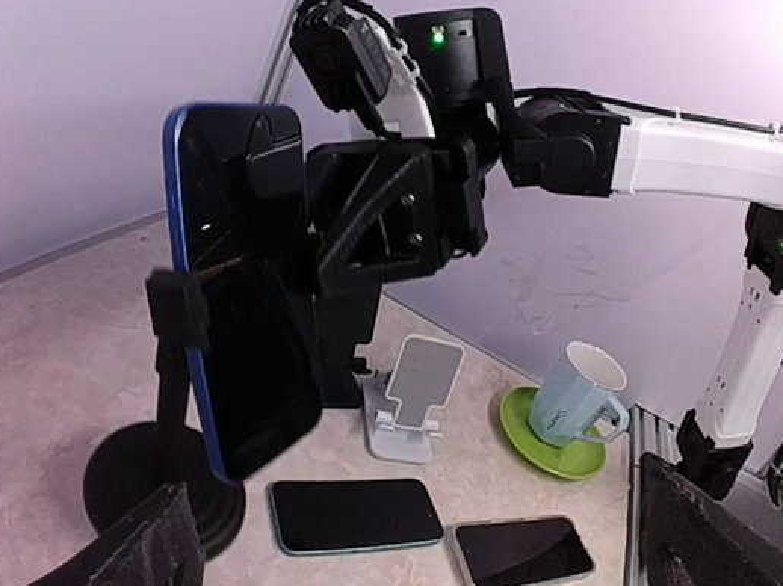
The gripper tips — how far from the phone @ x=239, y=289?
122 mm
